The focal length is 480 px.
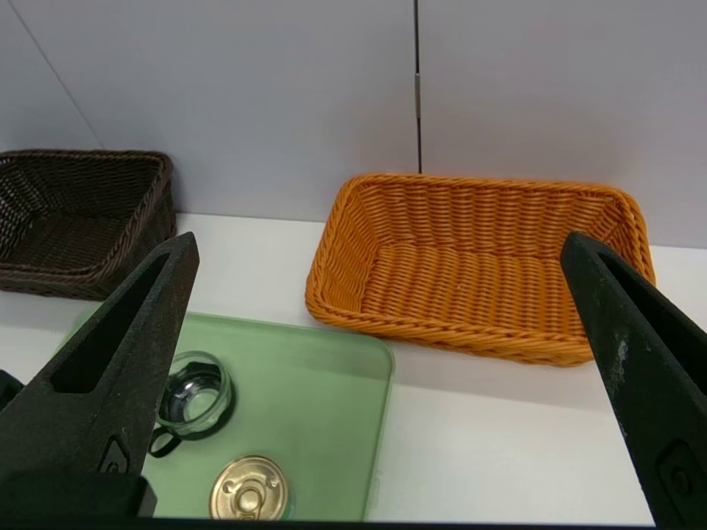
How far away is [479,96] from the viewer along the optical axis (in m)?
0.448

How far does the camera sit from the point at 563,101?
0.436m

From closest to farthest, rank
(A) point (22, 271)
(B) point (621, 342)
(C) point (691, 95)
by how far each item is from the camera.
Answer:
(B) point (621, 342) < (C) point (691, 95) < (A) point (22, 271)

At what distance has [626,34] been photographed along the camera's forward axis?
1.255ft

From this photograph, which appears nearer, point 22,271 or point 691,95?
point 691,95

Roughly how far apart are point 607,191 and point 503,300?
14.9 cm

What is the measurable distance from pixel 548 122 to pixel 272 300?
342 millimetres

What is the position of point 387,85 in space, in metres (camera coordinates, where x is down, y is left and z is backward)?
(-0.171, -0.031, -0.456)

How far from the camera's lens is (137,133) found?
571mm

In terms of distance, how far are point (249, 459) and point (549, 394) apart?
0.907 feet

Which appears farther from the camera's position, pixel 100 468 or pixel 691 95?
pixel 691 95

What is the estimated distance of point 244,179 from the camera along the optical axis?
1.957 feet

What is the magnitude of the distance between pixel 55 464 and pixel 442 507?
393 mm

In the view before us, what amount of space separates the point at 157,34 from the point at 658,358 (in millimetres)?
511

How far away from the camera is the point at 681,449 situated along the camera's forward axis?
0.074 meters

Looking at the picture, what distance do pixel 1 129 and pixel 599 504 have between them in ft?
2.615

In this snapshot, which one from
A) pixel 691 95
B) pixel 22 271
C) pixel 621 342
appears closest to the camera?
pixel 621 342

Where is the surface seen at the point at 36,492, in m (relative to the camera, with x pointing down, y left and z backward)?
(0.027, 0.037, -0.054)

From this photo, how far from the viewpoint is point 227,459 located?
1.429ft

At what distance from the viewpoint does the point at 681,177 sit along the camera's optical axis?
0.472m

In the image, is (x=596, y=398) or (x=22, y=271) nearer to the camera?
(x=596, y=398)

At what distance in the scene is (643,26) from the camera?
0.376 metres

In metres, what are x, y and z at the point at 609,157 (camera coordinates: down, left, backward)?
(-0.105, -0.247, -0.470)
